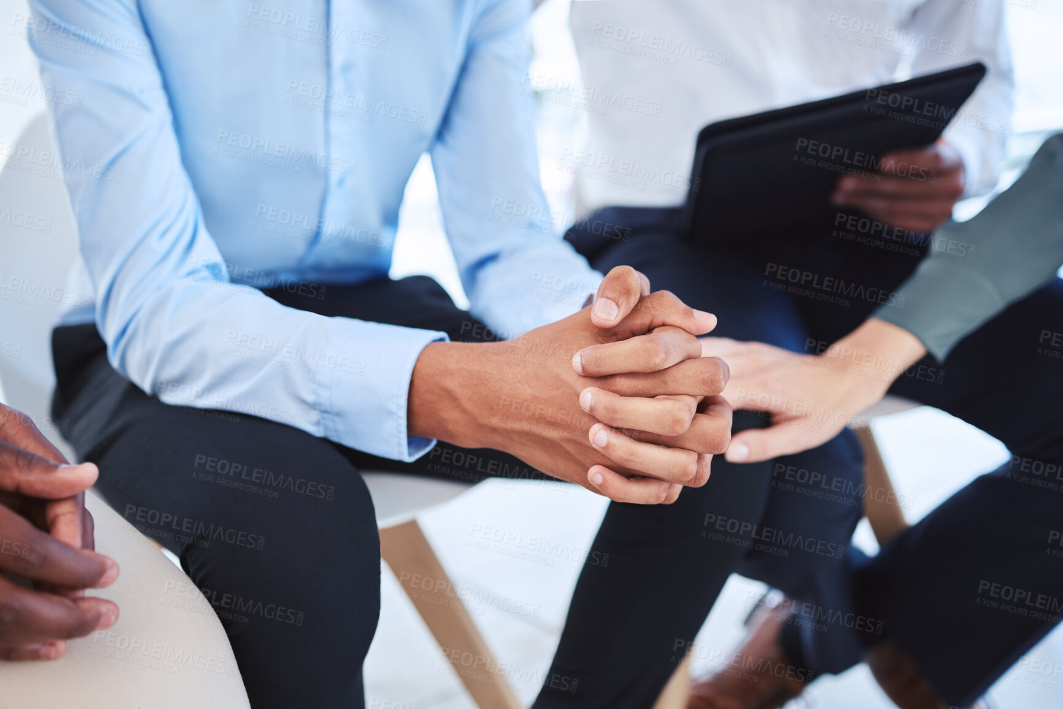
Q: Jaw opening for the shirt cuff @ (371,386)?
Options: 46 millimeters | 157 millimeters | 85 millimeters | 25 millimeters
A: 85 millimeters
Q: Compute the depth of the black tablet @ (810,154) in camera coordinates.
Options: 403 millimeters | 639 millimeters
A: 639 millimeters
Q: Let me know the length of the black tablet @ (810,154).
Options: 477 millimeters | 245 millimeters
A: 245 millimeters
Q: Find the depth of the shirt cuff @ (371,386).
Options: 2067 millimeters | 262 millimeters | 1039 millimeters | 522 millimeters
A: 522 millimeters
